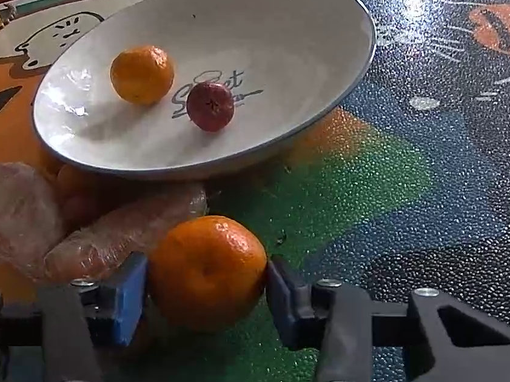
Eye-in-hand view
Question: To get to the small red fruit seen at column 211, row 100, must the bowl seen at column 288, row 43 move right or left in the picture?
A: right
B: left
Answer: B

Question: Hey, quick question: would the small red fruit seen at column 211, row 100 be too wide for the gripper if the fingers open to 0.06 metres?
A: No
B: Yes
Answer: A

